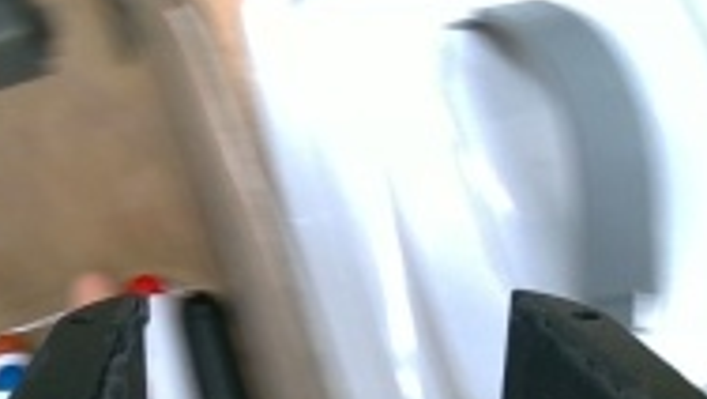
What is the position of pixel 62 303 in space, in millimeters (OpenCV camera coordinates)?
(-100, 35, 270)

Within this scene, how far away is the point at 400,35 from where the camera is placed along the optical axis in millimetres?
307

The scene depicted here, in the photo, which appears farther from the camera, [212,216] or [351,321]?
[351,321]

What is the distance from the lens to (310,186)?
0.276m

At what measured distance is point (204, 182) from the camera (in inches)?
5.99

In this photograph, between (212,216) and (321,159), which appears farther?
(321,159)

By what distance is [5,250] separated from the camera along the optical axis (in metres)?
0.246

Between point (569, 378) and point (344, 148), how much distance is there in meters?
0.203

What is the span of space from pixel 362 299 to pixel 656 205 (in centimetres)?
8.8

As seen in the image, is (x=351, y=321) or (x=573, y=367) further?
(x=351, y=321)

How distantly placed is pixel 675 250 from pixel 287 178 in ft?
0.405

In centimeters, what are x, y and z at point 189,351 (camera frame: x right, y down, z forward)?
(-5.0, 4.6, 24.2)

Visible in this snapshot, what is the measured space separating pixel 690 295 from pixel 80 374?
0.724ft

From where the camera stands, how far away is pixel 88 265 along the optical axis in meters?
0.270

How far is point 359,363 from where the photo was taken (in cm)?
24.8

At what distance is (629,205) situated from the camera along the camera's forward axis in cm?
24.0

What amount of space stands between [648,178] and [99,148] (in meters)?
0.152

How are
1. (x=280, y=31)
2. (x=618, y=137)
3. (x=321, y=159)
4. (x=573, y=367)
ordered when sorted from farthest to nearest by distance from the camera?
1. (x=280, y=31)
2. (x=321, y=159)
3. (x=618, y=137)
4. (x=573, y=367)

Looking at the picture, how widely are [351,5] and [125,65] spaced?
0.468ft

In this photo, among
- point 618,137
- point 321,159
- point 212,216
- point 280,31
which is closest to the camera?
point 212,216

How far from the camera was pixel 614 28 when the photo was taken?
1.003 ft

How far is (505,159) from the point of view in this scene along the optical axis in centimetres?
27.9

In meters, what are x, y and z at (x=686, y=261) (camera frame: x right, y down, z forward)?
(0.101, 0.020, 0.263)
